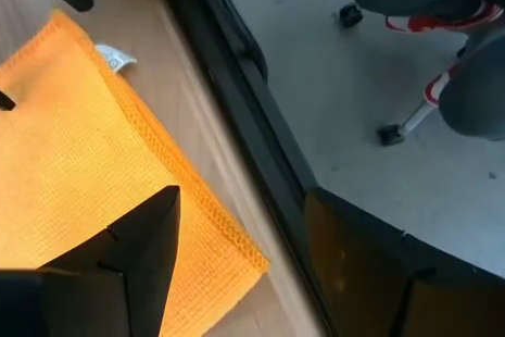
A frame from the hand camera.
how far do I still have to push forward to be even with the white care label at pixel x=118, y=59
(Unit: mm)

74 millimeters

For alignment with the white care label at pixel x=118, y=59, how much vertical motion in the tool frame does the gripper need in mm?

37 millimeters up

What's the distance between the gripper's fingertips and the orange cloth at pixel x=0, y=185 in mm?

116 millimeters

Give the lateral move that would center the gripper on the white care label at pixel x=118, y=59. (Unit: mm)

55 millimeters to the left

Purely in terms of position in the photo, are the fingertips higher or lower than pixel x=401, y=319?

higher

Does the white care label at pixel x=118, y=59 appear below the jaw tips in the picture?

no

